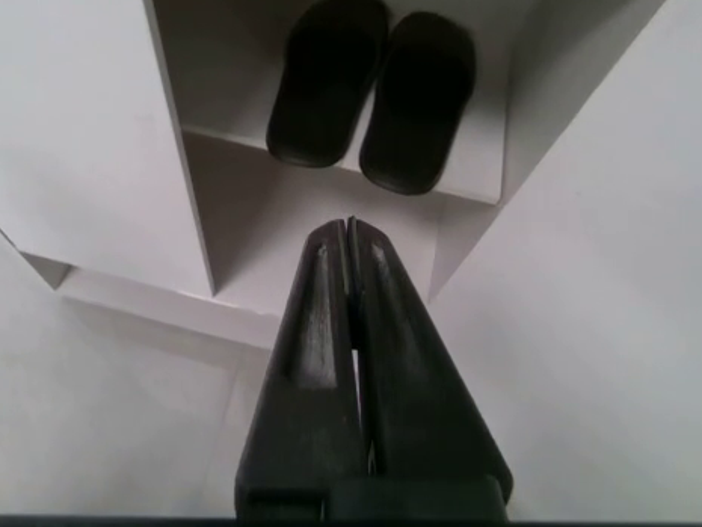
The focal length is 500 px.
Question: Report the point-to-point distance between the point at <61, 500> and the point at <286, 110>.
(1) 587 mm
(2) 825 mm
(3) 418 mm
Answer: 1

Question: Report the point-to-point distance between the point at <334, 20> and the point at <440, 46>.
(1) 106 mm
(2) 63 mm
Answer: 1

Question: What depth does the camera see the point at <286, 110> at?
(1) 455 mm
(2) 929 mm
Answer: 1

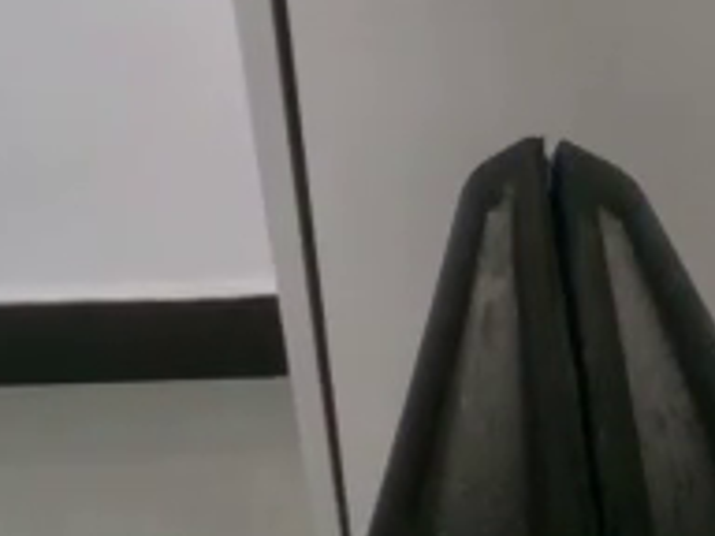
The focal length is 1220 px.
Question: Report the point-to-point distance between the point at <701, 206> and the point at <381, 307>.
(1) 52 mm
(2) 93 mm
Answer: 2

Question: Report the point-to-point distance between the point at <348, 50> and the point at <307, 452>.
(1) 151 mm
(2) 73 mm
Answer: 1

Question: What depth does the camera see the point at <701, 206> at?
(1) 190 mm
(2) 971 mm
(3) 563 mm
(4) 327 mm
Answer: 4

